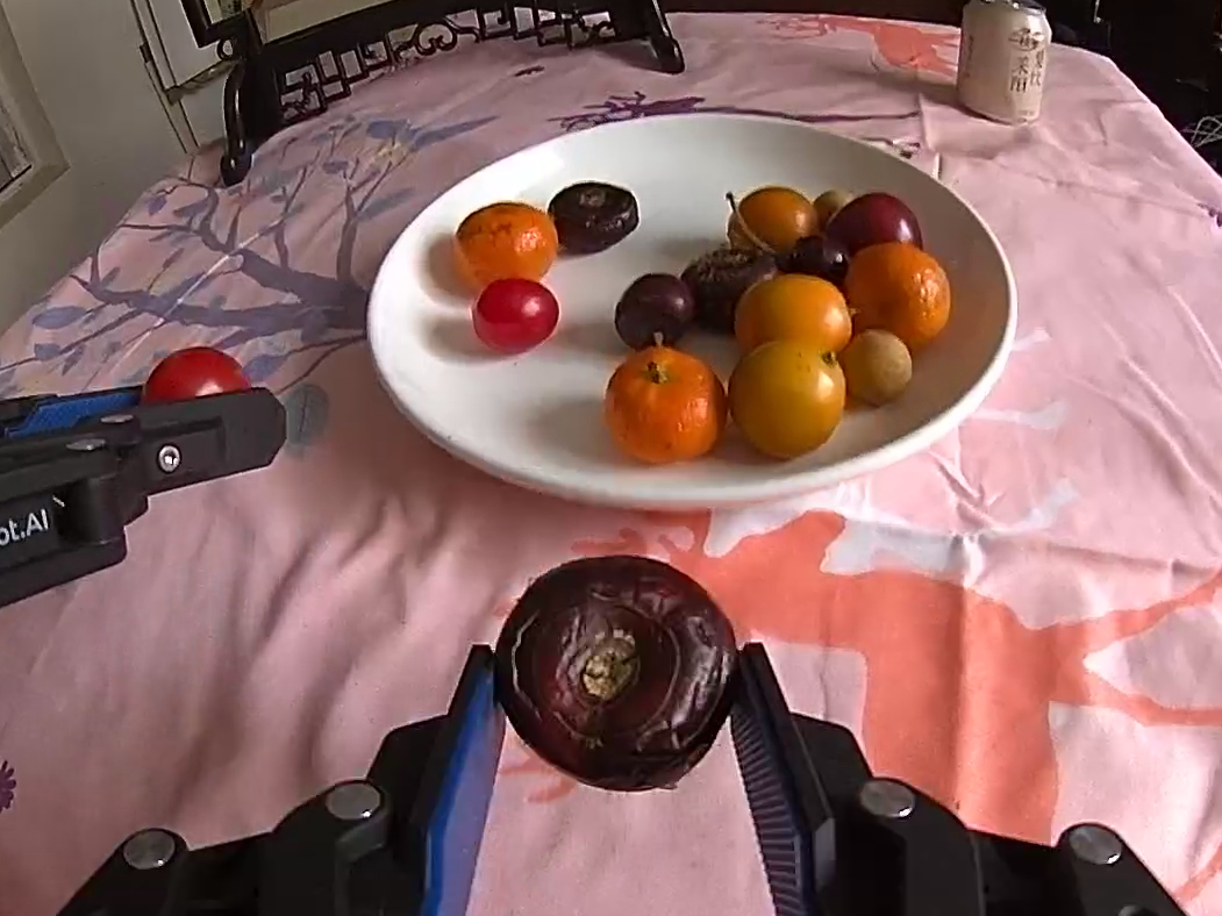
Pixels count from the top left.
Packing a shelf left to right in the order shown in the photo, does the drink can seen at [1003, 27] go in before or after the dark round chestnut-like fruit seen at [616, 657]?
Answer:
after
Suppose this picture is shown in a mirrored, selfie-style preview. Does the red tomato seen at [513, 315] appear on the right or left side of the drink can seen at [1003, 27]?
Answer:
right
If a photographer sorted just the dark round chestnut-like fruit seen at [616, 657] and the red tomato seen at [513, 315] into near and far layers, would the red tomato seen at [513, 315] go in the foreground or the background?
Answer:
the background
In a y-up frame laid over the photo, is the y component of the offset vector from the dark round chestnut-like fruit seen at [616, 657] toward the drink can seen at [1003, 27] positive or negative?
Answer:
positive
